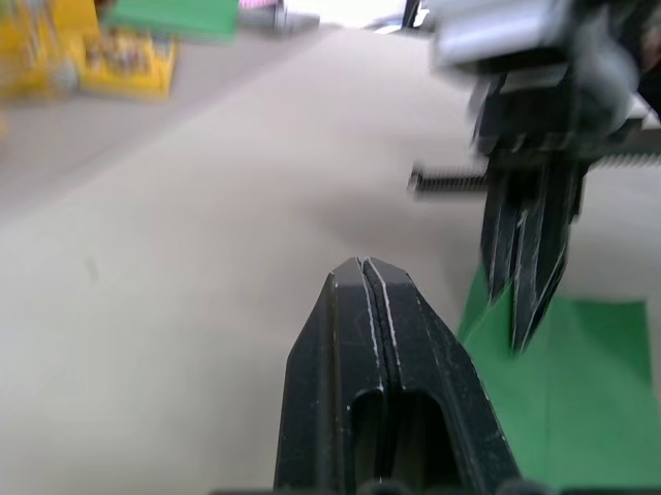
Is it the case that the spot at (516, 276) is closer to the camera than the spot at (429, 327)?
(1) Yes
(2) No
(2) No
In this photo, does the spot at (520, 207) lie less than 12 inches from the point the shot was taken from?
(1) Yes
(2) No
(1) Yes
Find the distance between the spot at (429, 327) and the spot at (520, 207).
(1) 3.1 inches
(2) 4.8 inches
(2) 4.8 inches
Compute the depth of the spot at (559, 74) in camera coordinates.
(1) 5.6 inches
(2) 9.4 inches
(1) 5.6 inches
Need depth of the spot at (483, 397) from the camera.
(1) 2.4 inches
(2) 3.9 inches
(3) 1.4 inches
(1) 2.4 inches
